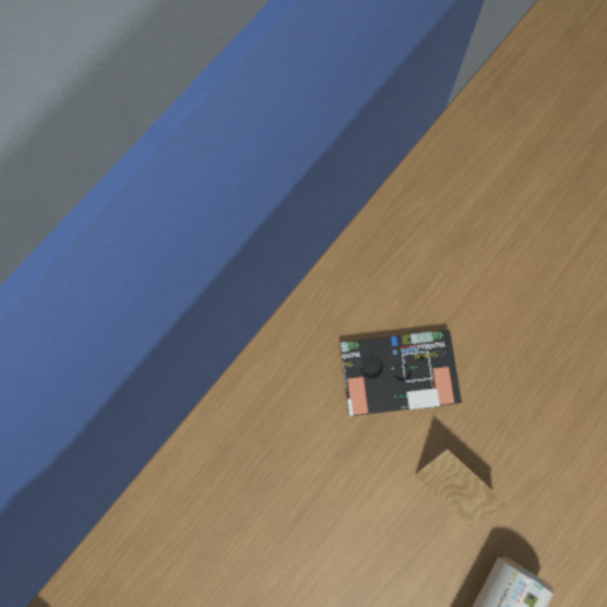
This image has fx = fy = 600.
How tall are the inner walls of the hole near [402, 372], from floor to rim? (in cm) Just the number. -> 0.7
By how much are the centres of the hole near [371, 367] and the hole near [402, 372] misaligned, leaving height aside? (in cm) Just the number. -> 3.1
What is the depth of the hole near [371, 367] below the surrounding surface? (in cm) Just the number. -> 0.8
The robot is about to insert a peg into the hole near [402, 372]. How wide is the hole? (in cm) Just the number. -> 1.8
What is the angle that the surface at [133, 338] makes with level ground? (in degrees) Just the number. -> 90
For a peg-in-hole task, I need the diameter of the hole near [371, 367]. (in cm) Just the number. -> 2.3
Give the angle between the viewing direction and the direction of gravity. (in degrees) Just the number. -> 12
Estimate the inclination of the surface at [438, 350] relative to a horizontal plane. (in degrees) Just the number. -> 0
